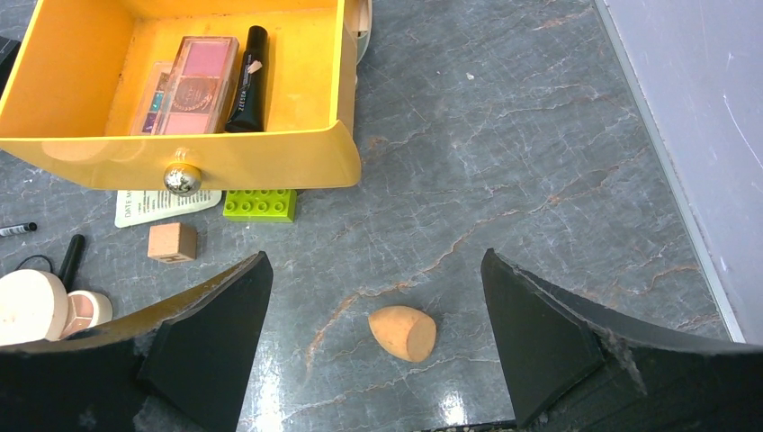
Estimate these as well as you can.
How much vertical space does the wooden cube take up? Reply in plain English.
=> Its top is 3.0 cm up.
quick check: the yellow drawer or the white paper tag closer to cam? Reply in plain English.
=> The yellow drawer, by the look of it.
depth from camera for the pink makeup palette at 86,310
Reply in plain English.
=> The camera is 35.1 cm from the pink makeup palette at 86,310.
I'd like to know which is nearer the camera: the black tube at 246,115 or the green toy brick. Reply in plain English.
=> Going with the black tube.
